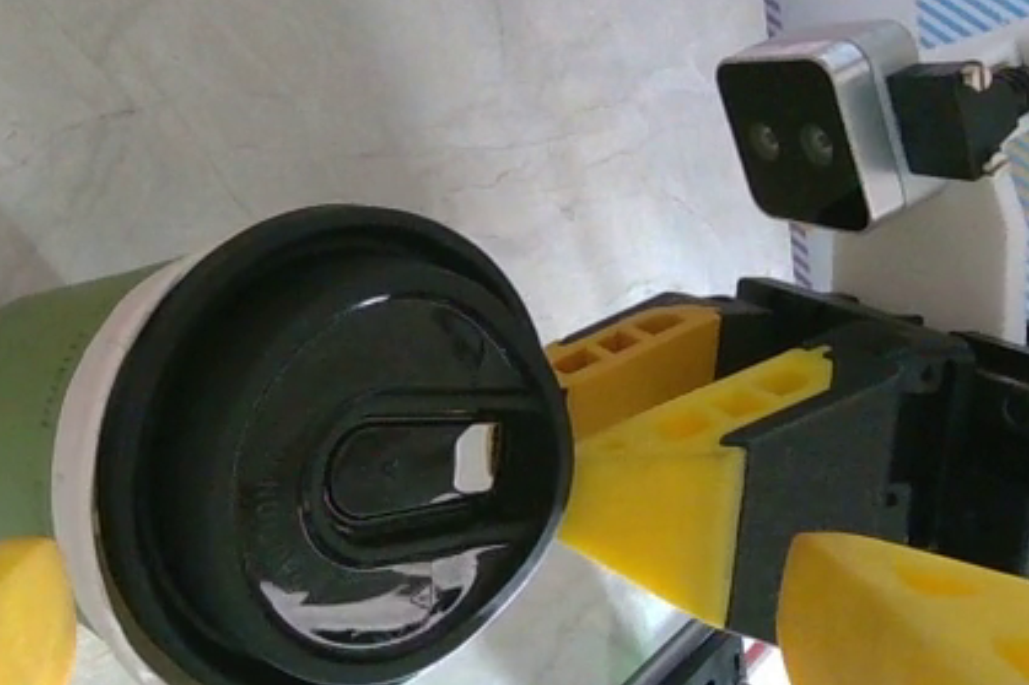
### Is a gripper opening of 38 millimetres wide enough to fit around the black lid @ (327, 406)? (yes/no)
No

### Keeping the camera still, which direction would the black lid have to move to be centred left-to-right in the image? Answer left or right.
Right

